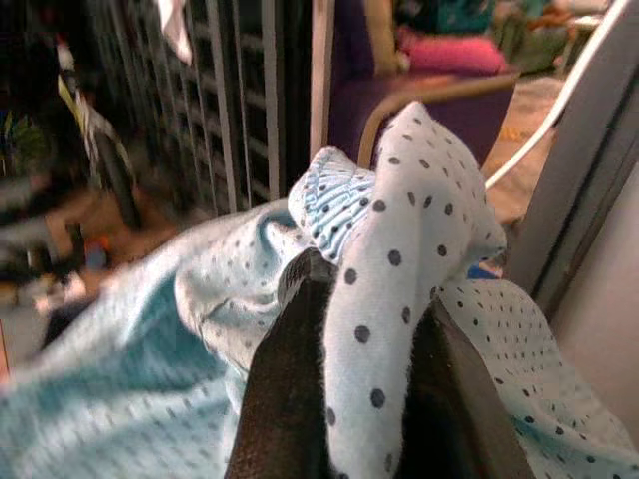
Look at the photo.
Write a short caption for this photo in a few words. Gripper holding up a spotted cloth
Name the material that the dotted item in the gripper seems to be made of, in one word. Fabric
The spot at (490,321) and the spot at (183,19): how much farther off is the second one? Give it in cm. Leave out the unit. 93.4
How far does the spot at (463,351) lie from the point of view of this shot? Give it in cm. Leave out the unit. 6.6
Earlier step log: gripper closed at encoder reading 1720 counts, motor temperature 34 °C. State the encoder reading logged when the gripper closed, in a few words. 1720 counts
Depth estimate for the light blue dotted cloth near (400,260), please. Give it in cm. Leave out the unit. 5.9
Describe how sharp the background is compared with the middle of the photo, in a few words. Blurrier than the middle
